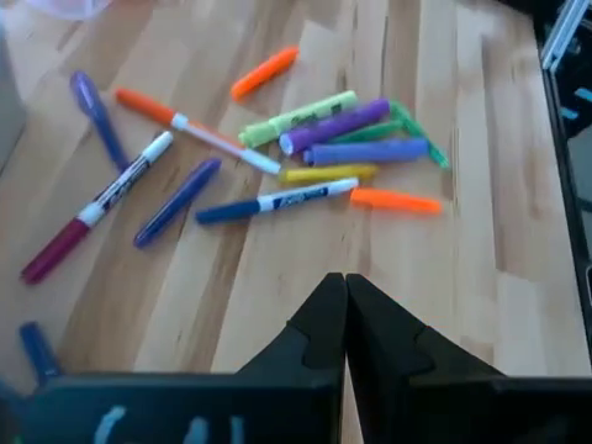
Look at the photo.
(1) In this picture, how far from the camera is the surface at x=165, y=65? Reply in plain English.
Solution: Estimated at 34.0 cm.
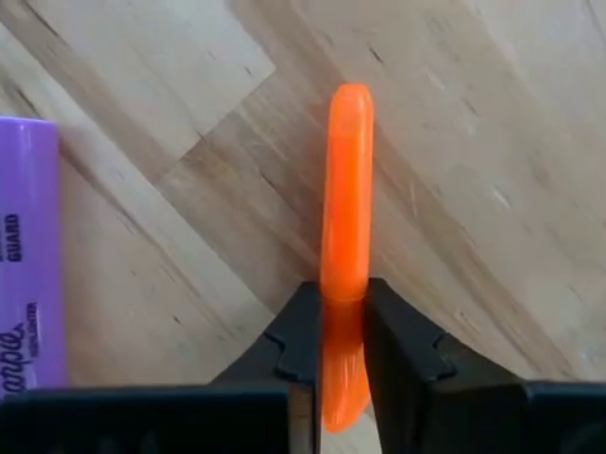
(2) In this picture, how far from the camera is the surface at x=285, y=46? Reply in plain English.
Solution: Estimated at 8.7 cm.
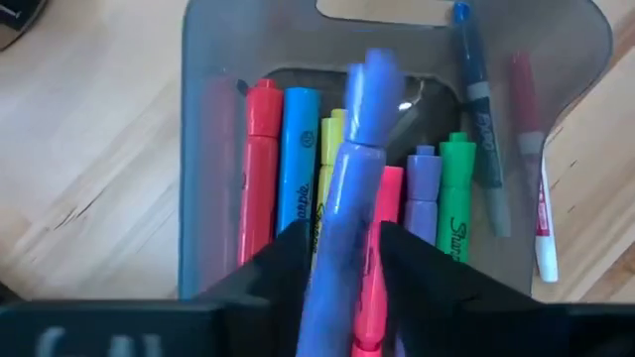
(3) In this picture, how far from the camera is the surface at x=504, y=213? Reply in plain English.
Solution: Estimated at 18.8 cm.
